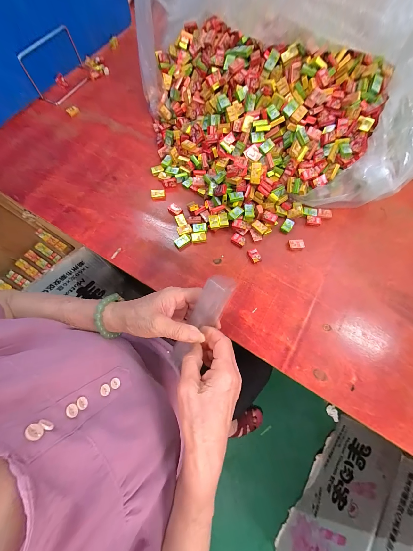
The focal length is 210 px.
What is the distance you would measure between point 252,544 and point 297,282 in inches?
41.13

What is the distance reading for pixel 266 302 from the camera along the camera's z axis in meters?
0.337

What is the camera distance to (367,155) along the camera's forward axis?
35.5cm

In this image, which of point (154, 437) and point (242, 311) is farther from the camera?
point (242, 311)

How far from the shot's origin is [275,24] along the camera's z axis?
371mm

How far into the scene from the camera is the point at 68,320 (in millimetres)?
283

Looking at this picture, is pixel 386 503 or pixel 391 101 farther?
pixel 386 503

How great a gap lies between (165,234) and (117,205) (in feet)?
0.395

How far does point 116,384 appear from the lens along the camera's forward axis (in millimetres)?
258

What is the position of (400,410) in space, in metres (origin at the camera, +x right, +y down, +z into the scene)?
(0.270, 0.188, 0.286)

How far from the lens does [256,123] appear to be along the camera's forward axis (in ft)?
1.224

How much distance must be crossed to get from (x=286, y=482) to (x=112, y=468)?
930mm

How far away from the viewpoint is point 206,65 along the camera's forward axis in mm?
411

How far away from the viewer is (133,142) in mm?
469

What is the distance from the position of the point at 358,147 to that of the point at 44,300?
22.17 inches

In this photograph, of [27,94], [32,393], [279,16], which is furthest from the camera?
[27,94]

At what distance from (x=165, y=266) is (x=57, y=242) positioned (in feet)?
1.733

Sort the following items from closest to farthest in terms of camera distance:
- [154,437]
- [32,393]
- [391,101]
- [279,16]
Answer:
[32,393] < [154,437] < [391,101] < [279,16]

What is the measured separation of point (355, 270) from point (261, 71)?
40.0 cm

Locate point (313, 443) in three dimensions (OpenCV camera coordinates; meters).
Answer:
(0.418, 0.654, 0.805)

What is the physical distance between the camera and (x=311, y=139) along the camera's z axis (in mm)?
363

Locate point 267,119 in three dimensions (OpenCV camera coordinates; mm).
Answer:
(109, -279, 370)

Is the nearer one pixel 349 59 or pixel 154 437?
pixel 154 437
